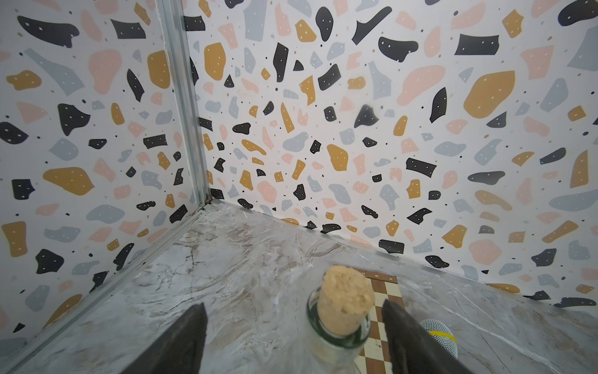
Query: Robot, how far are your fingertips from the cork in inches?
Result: Approx. 1.0 inches
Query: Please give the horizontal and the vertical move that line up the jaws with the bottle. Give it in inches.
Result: 0.7 inches to the right / 0.1 inches down
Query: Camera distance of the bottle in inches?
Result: Approx. 3.5 inches
